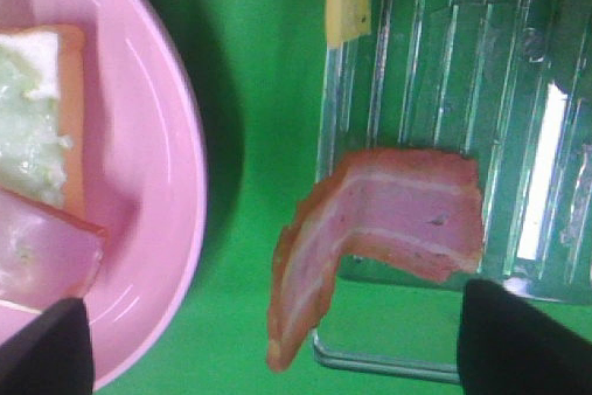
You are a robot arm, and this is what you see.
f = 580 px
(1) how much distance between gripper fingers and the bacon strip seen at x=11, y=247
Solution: About 12.8 cm
